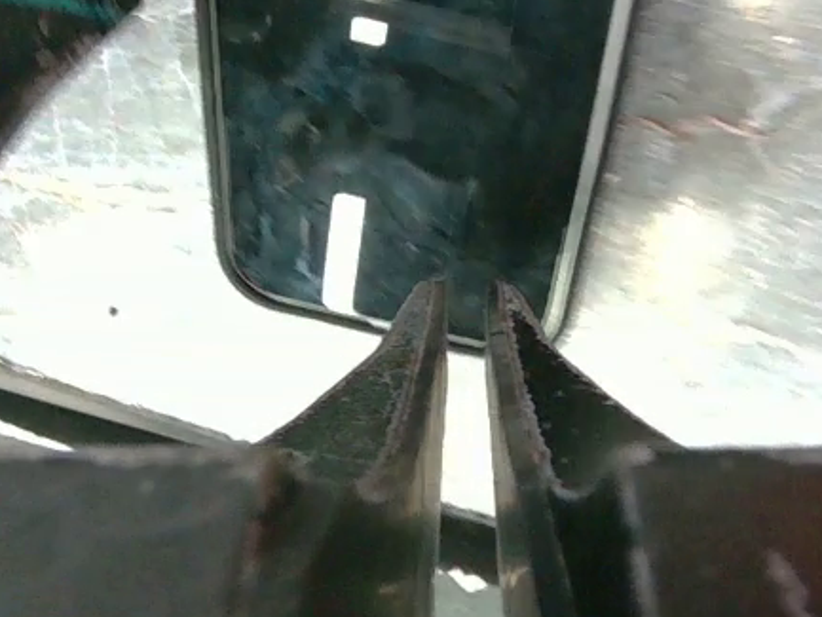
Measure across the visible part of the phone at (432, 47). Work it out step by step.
Actual size ≈ 7.7 cm
Edge pixels: (202, 47), (623, 47)
Size in pixels = 623 - 202 = 421 px
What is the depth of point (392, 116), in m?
0.15
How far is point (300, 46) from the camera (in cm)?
14.8
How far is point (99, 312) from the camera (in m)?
0.20
